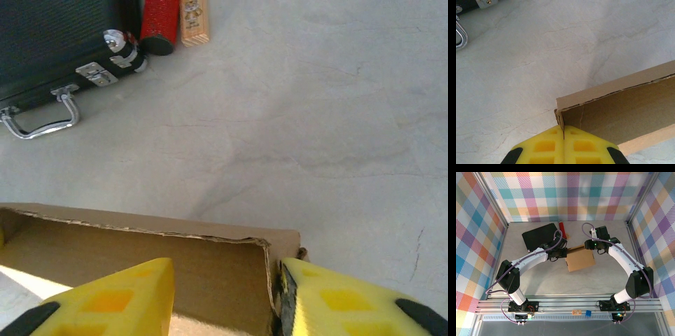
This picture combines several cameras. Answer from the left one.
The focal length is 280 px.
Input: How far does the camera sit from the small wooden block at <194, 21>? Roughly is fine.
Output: 0.31 metres
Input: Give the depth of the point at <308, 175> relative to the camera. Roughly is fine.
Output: 0.26 metres
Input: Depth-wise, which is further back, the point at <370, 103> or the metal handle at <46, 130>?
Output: the metal handle at <46, 130>
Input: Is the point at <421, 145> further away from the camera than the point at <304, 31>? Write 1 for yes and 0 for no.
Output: 0
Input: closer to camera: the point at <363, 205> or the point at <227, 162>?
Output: the point at <363, 205>
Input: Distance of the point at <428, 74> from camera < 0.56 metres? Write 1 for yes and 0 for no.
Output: 1
